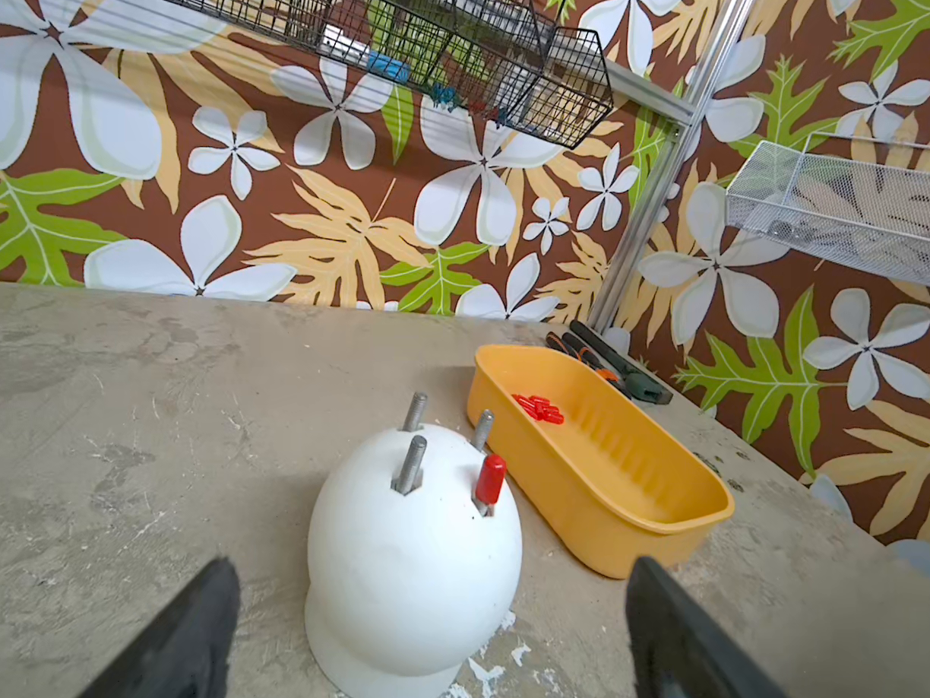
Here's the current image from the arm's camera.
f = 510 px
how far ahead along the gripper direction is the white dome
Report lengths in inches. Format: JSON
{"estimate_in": 3.6}

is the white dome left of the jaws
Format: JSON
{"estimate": true}

